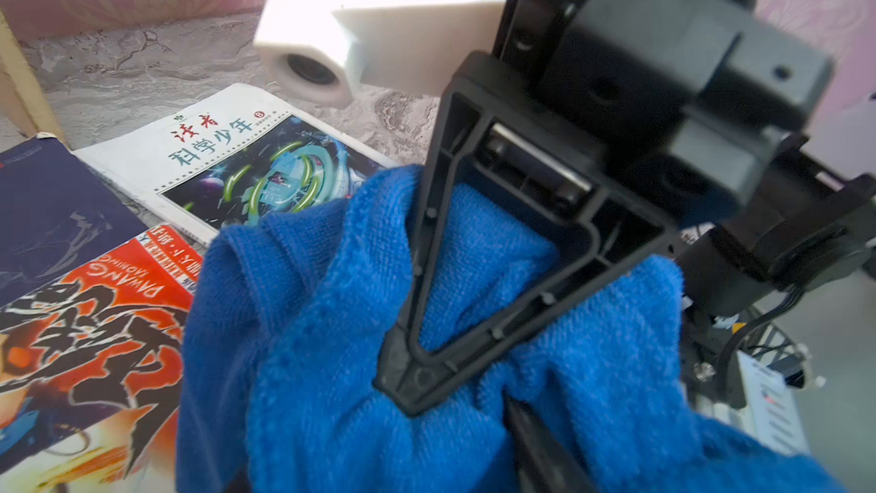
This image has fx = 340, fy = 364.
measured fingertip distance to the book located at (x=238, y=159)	30.1 cm
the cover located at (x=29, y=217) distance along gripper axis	14.1 cm
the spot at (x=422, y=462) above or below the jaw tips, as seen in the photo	below
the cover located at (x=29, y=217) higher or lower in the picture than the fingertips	higher
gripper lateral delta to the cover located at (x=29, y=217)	25.9 cm to the left
